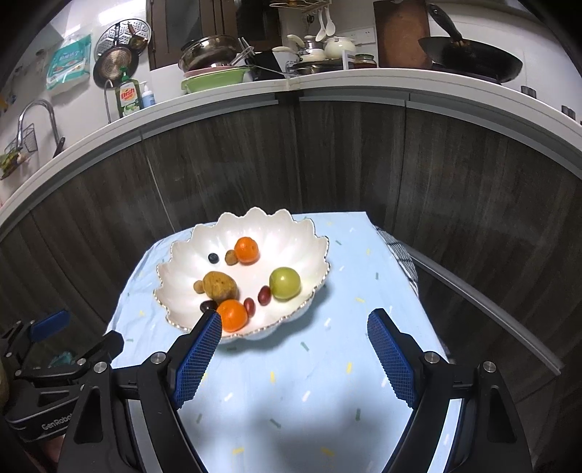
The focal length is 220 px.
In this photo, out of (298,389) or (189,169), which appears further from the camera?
(189,169)

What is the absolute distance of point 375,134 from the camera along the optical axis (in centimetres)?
41.2

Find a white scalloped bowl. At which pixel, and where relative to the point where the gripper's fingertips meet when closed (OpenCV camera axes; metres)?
(298,240), offset (0.008, -0.052, 0.270)

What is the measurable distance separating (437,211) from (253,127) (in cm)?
51.7

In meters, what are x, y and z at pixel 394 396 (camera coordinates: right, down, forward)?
(0.118, 0.172, 0.201)

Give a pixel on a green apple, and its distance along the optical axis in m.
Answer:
(284,283), 0.315 m

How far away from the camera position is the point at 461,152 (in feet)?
0.90

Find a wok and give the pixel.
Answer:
(473, 55)

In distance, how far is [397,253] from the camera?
395mm

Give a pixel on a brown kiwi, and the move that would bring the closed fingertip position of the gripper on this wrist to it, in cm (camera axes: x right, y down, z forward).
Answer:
(219, 286), offset (-11.2, 1.9, 19.2)

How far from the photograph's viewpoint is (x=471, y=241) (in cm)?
32.3

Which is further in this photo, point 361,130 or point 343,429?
point 361,130

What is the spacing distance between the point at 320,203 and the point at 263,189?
18.7 centimetres

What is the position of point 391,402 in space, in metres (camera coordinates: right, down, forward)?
(0.114, 0.178, 0.196)

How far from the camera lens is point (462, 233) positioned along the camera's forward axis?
336 millimetres

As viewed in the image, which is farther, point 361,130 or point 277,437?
point 361,130

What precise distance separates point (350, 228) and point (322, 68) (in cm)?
93.3

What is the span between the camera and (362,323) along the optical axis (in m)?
0.29

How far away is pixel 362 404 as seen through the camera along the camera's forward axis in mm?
204

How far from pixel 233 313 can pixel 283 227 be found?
19.5cm

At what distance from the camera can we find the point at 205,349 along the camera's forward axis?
8.9cm

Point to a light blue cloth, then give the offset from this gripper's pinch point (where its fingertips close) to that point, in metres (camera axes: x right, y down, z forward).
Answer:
(327, 364), offset (0.042, 0.108, 0.124)
